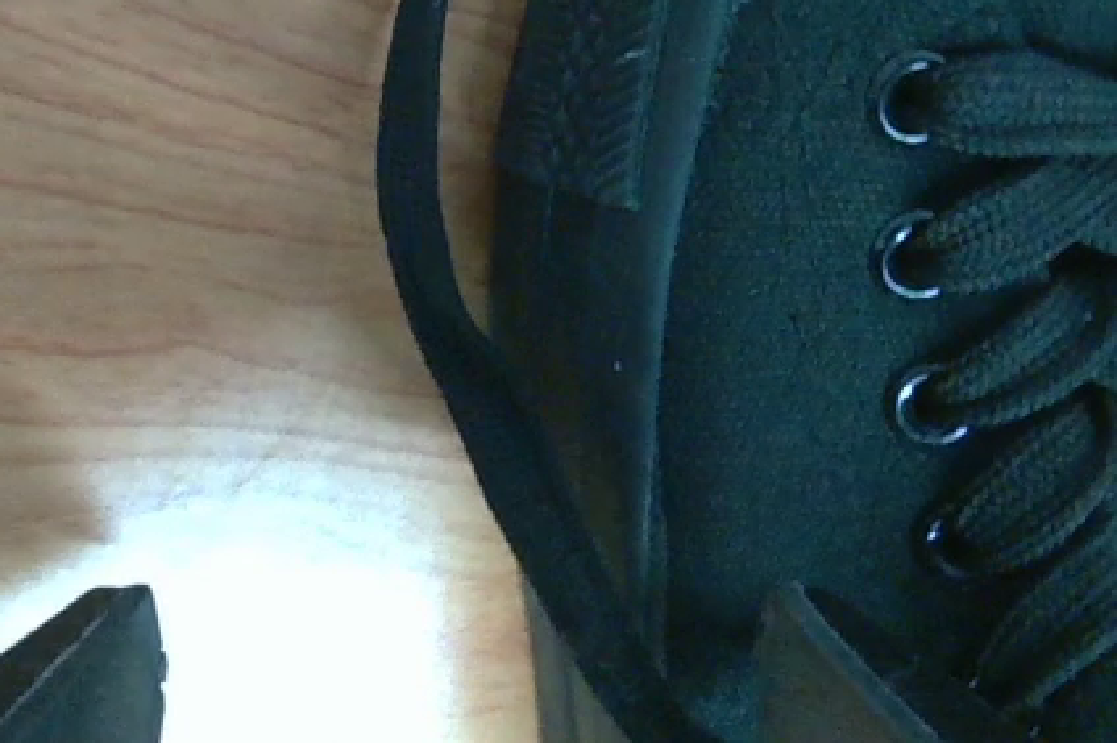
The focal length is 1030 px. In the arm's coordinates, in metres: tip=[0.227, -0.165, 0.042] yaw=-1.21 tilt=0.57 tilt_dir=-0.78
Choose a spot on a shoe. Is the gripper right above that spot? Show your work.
Shoe: at (875, 104)
Where the gripper would land: (325, 520)
Gap right in the image: about 0.044 m
Gap up in the image: about 0.050 m
Image right, in the arm's axes = (cos(yaw), sin(yaw)) = (cos(-1.21), sin(-1.21)) = (0.353, -0.936)
Image up, in the arm's axes = (-sin(yaw), cos(yaw)) = (0.936, 0.353)
Move = gap right * image right + gap up * image up = 0.044 * (0.353, -0.936) + 0.050 * (0.936, 0.353) = (0.062, -0.024) m
New position = tip + move = (0.227, -0.165) + (0.062, -0.024) = (0.289, -0.189) m
Length of the move = sqrt(0.062^2 + (-0.024)^2) = 0.066 m
Lined up (within 0.02 m)? 0.066 >= 0.02, so no
